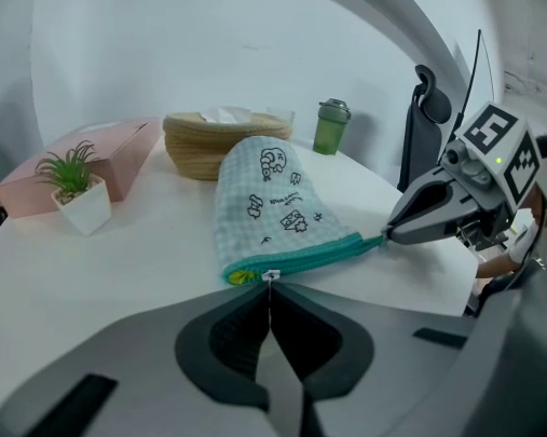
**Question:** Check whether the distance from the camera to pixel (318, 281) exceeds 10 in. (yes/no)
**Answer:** no

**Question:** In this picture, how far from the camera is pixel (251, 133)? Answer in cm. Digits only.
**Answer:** 19.3

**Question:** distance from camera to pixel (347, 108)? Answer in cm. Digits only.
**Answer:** 35.9

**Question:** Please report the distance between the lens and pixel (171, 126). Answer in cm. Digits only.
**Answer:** 17.9

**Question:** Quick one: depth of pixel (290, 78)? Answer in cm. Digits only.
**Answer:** 45.0

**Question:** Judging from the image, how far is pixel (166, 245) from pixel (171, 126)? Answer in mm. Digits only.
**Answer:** 162

